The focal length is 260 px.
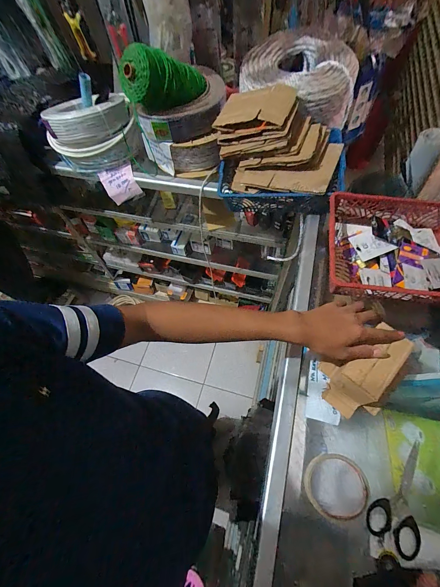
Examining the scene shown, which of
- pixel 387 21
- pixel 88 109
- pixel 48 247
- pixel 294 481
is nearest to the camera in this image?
pixel 294 481

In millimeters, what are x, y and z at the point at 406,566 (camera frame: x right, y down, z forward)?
(243, 355, 343)

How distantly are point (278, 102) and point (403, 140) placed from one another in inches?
82.05

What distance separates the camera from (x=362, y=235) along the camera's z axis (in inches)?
22.35

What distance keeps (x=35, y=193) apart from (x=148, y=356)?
1014mm

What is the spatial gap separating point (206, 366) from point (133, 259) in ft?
2.451

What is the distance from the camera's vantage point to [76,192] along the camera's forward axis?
1011 mm

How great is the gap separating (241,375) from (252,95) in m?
1.300

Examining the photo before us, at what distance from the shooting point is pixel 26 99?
85.5 centimetres

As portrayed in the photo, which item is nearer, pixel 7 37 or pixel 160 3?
pixel 160 3

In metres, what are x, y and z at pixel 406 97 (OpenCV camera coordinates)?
(1.326, -1.399, 1.876)

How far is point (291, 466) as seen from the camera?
0.556 metres

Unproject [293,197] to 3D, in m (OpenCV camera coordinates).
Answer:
(0.172, -0.225, 0.619)

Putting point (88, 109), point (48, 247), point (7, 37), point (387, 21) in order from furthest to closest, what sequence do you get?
point (48, 247)
point (387, 21)
point (7, 37)
point (88, 109)

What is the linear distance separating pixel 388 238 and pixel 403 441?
1.375 feet

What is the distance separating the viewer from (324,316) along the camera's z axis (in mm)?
420

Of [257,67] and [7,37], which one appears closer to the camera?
[257,67]

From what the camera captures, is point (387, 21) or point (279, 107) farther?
point (387, 21)

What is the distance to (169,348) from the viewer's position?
5.401 ft

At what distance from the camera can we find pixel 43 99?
2.686 feet

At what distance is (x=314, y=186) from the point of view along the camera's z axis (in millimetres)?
588

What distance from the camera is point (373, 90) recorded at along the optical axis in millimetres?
1141

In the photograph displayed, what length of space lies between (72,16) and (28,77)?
24.4 cm
